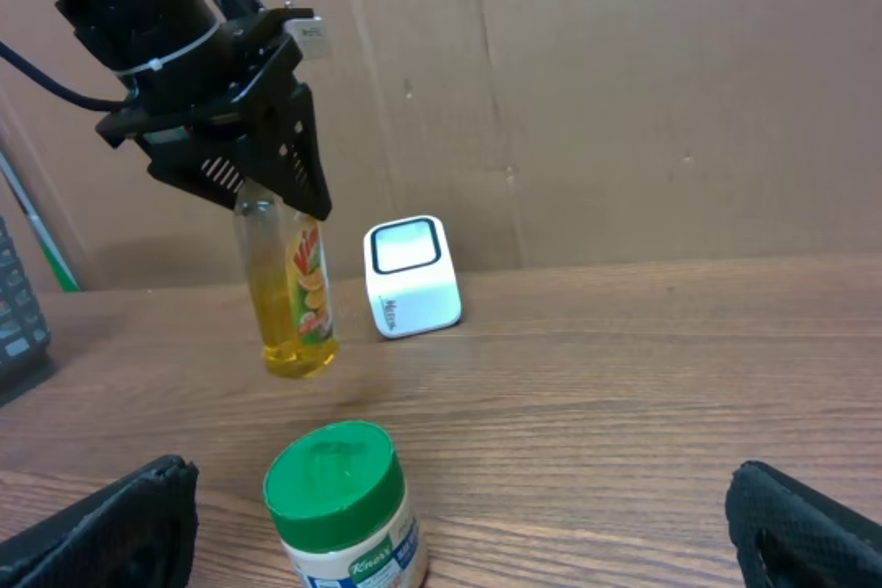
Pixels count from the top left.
Assuming grippers parked at each side edge of the image and the closer one picks things up, will the left gripper pick up the bottle near (289, 294)?
yes
Cutting a taut straight cable from the camera to each object, which object, the scanner or the bottle near (289, 294), gets the shorter cable?
the bottle
Which direction, left or right, would the scanner travel in this view if relocated farther from the gripper on the same side?
left
Does moving the bottle near (289, 294) to the image centre require increasing its x-coordinate?
yes
A list sorted from nearest to farthest from the camera puts the bottle near (289, 294) before the scanner. Is that order wrong or correct?
correct
Suppose a grasp at the current spot misses the scanner. Seen from the camera, which side of the scanner did the empty grasp land on, right or left?
right
